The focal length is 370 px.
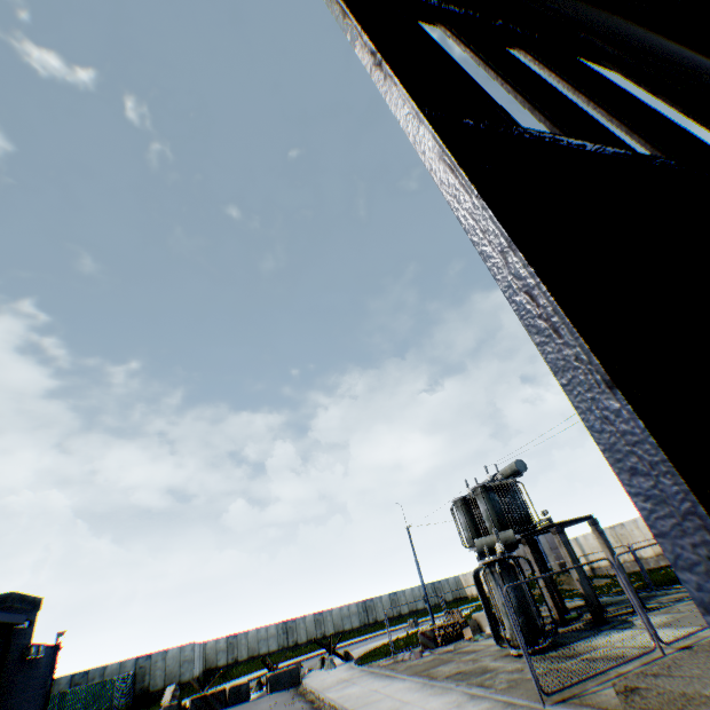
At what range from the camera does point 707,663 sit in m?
5.99

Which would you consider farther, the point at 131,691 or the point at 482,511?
the point at 131,691

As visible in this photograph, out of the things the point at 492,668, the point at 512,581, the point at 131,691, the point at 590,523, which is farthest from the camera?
the point at 131,691

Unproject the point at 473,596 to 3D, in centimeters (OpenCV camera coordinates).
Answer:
(1721, 3495, 5273)

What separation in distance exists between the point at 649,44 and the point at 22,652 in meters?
33.3

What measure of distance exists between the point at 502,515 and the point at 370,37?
2094cm

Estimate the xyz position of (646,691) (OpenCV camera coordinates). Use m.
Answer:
(4.63, 5.34, 5.75)

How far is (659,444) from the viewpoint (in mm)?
1286

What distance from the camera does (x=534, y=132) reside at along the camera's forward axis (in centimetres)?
325

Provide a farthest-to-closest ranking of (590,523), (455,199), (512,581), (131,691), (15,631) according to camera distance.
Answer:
1. (131,691)
2. (15,631)
3. (590,523)
4. (512,581)
5. (455,199)

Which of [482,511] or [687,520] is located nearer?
[687,520]

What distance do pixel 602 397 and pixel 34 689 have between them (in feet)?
109

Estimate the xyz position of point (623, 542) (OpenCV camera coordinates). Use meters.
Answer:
(23.71, 16.52, 32.04)

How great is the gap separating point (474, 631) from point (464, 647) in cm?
232

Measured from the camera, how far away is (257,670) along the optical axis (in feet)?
109

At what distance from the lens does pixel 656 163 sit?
3812 mm

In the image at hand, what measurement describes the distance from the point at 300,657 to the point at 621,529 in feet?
102

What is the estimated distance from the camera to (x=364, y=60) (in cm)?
383

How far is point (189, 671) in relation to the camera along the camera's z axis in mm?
33773

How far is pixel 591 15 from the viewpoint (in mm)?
5625

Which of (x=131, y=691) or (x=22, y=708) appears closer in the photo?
(x=22, y=708)

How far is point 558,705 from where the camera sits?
24.3 feet

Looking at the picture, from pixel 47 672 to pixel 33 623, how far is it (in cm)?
417
